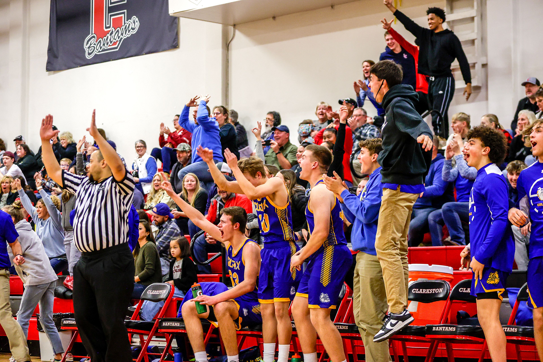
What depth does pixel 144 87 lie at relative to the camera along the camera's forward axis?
2720 cm

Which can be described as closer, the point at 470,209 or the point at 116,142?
the point at 470,209

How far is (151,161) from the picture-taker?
23.0m

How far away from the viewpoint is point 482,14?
60.1 feet

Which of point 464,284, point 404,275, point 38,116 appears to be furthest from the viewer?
point 38,116

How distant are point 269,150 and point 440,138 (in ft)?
12.4

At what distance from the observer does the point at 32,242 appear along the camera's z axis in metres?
14.0

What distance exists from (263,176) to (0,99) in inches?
884

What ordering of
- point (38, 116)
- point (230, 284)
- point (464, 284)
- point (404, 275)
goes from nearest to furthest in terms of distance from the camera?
point (404, 275), point (464, 284), point (230, 284), point (38, 116)

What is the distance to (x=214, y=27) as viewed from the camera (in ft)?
81.5

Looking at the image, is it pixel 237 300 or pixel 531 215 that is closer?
pixel 531 215

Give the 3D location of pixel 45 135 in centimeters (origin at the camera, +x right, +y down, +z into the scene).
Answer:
(-170, -35, 873)

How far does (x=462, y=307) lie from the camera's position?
11.1 metres

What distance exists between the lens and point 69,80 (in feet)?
98.1

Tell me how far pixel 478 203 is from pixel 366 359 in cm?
137

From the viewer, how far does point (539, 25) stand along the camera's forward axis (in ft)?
56.3

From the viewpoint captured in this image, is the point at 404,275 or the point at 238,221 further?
the point at 238,221

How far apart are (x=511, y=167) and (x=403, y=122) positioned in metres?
4.69

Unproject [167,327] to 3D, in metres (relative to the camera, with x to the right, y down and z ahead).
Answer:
(-1.01, 1.42, 11.27)

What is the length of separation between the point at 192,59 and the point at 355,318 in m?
17.4

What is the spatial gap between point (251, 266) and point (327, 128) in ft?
18.2

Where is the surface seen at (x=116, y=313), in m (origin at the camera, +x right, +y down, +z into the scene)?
(-1.08, 0.93, 8.12)

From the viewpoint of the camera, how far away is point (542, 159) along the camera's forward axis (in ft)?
27.4
